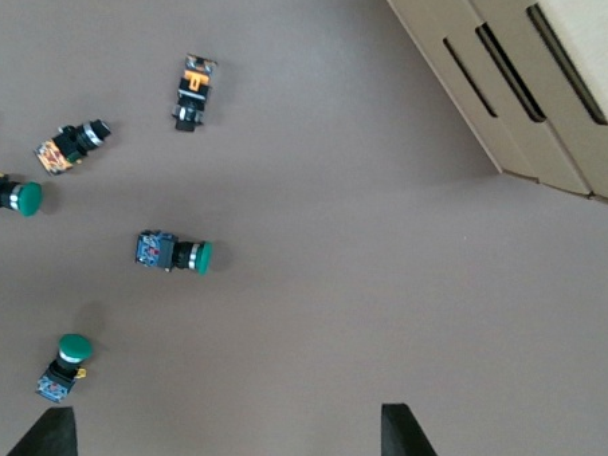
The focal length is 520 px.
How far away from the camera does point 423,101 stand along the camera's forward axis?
56.7cm

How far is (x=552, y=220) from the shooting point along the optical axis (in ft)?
1.995

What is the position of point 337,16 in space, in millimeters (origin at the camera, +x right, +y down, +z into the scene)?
(34, -219, 540)

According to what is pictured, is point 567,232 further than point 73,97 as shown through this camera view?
Yes

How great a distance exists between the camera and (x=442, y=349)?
2.085 feet

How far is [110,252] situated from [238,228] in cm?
14.9

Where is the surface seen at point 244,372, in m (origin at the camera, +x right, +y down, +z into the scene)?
(-0.072, 0.174, 0.625)

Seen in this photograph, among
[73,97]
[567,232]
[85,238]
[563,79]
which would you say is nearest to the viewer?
[563,79]

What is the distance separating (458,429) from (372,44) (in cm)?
47.4

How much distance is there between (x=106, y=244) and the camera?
0.577 meters

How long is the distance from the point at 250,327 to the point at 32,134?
1.074 feet

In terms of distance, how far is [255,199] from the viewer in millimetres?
578

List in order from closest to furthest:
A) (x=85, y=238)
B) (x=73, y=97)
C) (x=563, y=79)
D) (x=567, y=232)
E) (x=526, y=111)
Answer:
(x=563, y=79) → (x=526, y=111) → (x=73, y=97) → (x=85, y=238) → (x=567, y=232)

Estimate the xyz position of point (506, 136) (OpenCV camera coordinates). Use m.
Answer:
(0.190, -0.087, 0.502)

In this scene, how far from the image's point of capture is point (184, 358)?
2.022 ft

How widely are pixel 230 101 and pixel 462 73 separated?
9.20 inches

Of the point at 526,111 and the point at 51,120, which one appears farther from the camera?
the point at 51,120

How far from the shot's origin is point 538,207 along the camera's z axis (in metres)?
0.603

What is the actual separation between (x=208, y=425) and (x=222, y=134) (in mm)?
358

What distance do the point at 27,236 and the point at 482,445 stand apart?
60.9 centimetres

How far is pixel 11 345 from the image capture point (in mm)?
597

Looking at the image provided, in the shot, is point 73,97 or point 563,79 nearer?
point 563,79

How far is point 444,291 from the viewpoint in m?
0.619
